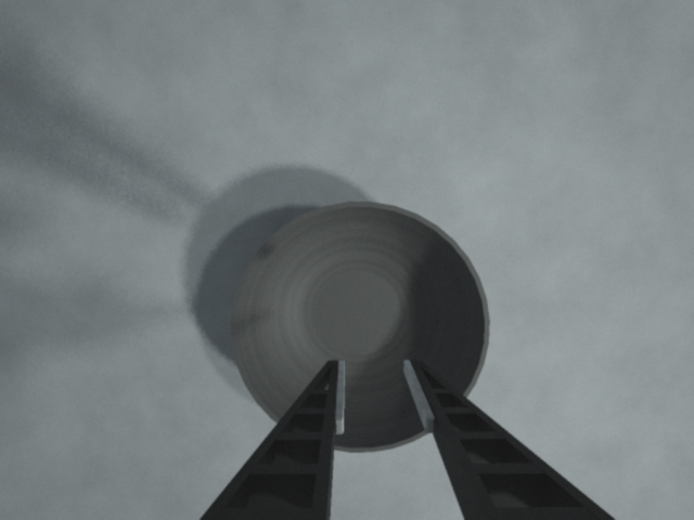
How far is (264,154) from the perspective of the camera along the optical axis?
0.748 ft

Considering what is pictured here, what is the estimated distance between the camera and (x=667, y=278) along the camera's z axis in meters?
0.236

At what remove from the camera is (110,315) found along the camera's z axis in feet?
0.791

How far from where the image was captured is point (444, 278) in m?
0.215

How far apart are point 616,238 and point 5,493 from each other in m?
0.503

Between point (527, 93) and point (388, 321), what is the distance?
184mm

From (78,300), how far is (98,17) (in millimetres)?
196

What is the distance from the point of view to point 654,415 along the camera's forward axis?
0.813ft

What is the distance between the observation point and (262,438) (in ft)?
0.824

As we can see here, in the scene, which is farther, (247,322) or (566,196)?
(566,196)

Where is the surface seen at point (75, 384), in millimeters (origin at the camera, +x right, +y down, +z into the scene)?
(-206, 94, 247)

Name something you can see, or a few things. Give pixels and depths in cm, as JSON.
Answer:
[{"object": "bowl", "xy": [360, 315], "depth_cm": 23.6}]

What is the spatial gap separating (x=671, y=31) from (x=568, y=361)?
235 mm

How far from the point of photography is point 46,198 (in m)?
0.232

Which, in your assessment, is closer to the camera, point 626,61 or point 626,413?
point 626,61

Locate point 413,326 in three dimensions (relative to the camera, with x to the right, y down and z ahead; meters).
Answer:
(0.048, 0.048, 0.236)

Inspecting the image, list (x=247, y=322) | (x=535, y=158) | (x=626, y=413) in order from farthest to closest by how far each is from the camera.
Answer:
(x=626, y=413)
(x=535, y=158)
(x=247, y=322)

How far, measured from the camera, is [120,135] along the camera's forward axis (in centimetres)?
22.7
